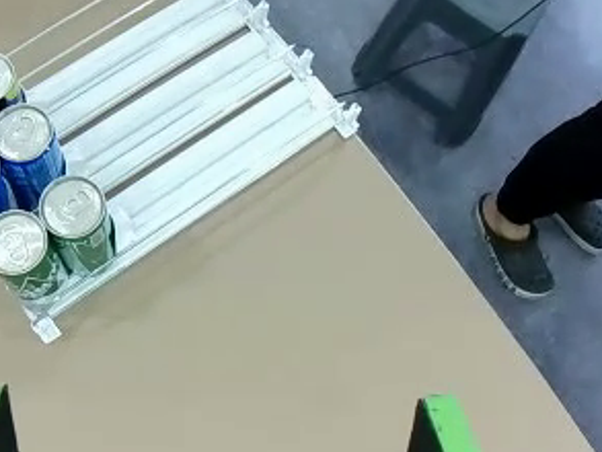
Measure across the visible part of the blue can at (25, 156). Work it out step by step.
Actual size ≈ 4.8 cm
Edge pixels: (3, 165), (58, 144)
Size in the image = √((58 − 3)² + (165 − 144)²) = 59 px
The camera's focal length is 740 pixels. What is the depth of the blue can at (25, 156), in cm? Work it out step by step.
Distance from the camera = focal length × actual size / size in the image = 740 × 4.8 / 59 = 60.2 cm
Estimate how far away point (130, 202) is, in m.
0.713
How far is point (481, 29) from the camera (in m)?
1.357
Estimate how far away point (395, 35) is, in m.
1.555
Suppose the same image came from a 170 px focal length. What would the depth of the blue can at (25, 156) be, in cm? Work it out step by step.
Distance from the camera = focal length × actual size / size in the image = 170 × 4.8 / 59 = 13.8 cm
